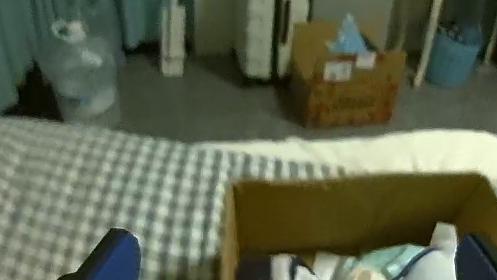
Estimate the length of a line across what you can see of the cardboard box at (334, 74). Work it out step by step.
Actual size ≈ 46.3 cm
Edge pixels: (292, 72), (401, 79)
Apparent size = √((401 − 292)² + (79 − 72)²) = 109 px
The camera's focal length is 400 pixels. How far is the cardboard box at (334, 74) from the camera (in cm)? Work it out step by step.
Depth = focal length × actual size / apparent size = 400 × 46.3 / 109 = 169.9 cm
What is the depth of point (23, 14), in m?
1.62
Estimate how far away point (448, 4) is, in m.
2.08
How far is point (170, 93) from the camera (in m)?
1.82
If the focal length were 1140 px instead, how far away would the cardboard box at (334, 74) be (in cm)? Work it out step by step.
Depth = focal length × actual size / apparent size = 1140 × 46.3 / 109 = 484.2 cm
